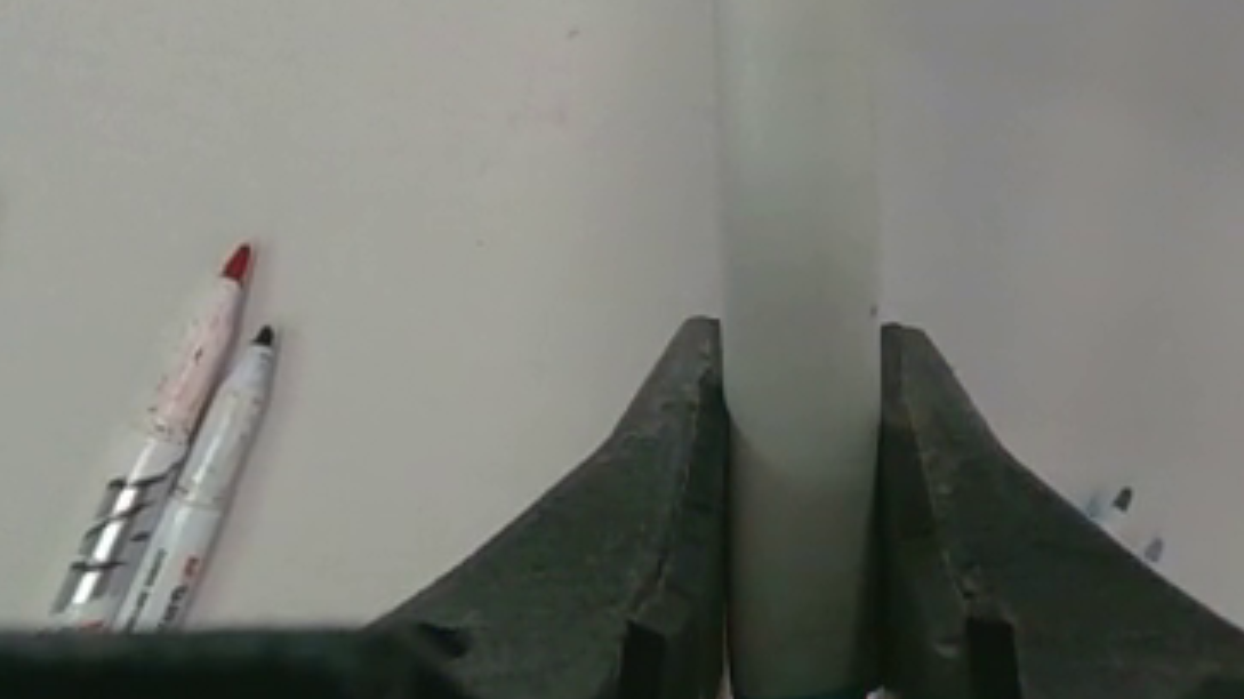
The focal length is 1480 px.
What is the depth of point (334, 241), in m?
0.276
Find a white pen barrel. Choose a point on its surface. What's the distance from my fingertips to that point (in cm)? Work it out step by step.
Where the fingertips would meet: at (811, 356), depth ≈ 14.9 cm
White pen barrel: at (789, 15), depth ≈ 11.0 cm
Forward = object depth - fingertip depth = 11.0 - 14.9 = -3.9 cm
Right of the fingertips ≈ -0.1 cm
Down from the fingertips ≈ -3.0 cm
Straight-line distance = sqrt(forward^2 + right^2 + down^2) = sqrt((-3.9)^2 + (-0.1)^2 + (-3.0)^2) = 4.9 cm
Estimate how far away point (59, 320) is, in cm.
24.9
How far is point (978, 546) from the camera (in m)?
0.091
